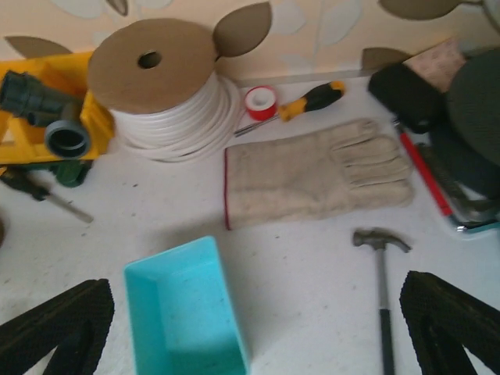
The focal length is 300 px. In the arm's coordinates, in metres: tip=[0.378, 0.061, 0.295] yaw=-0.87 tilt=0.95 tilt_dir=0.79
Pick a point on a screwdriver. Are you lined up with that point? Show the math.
Screwdriver: pixel (325, 94)
Where the gripper would land, going straight down: (283, 329)
Offset right in the image ≈ 0.077 m
Offset up in the image ≈ 0.316 m
Image right, in the arm's axes = (cos(yaw), sin(yaw)) = (cos(-0.87), sin(-0.87)) = (0.645, -0.764)
Image up, in the arm's axes = (-sin(yaw), cos(yaw)) = (0.764, 0.645)
Move = offset right × image right + offset up × image up = 0.077 × (0.645, -0.764) + 0.316 × (0.764, 0.645) = (0.291, 0.145) m
Target = tip + move = (0.378, 0.061) + (0.291, 0.145) = (0.669, 0.206) m
Length of the move = √(0.291² + 0.145²) = 0.325 m
Lined up (within 0.02 m)? 0.325 ≥ 0.02, so no
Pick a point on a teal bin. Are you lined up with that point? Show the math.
Teal bin: pixel (183, 320)
Where the gripper would land, going straight down: (283, 329)
Offset right in the image ≈ -0.119 m
Offset up in the image ≈ 0.009 m
Image right, in the arm's axes = (cos(yaw), sin(yaw)) = (cos(-0.87), sin(-0.87)) = (0.645, -0.764)
Image up, in the arm's axes = (-sin(yaw), cos(yaw)) = (0.764, 0.645)
Move = offset right × image right + offset up × image up = -0.119 × (0.645, -0.764) + 0.009 × (0.764, 0.645) = (-0.070, 0.097) m
Target = tip + move = (0.378, 0.061) + (-0.070, 0.097) = (0.308, 0.158) m
Length of the move = √((-0.070)² + 0.097²) = 0.120 m
Lined up (within 0.02 m)? 0.120 ≥ 0.02, so no
